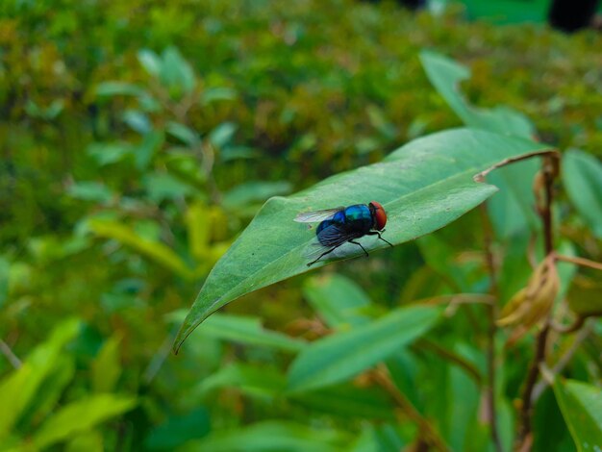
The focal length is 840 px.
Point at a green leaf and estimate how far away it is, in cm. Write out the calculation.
Position in the image: (390, 181)
Endpoints: (177, 337), (538, 143)
Size in pixels = sqrt((538 - 177)**2 + (337 - 143)**2) = 410 px
Real size ~ 4.9 cm
Depth = focal length * real size / size in pixels = 840 * 4.9 / 410 = 10.0 cm
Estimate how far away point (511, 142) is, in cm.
11.9
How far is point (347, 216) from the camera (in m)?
0.11
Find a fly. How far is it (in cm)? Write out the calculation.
Position in the image: (346, 225)
Endpoints: (295, 220), (386, 218)
Size in pixels = sqrt((386 - 295)**2 + (220 - 218)**2) = 91 px
Real size ~ 1.2 cm
Depth = focal length * real size / size in pixels = 840 * 1.2 / 91 = 11.1 cm
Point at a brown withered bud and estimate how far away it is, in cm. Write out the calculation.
Position in the image: (532, 300)
Endpoints: (509, 344), (555, 263)
Size in pixels = sqrt((555 - 509)**2 + (344 - 263)**2) = 93 px
Real size ~ 1.4 cm
Depth = focal length * real size / size in pixels = 840 * 1.4 / 93 = 12.6 cm
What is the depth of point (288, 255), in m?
0.09
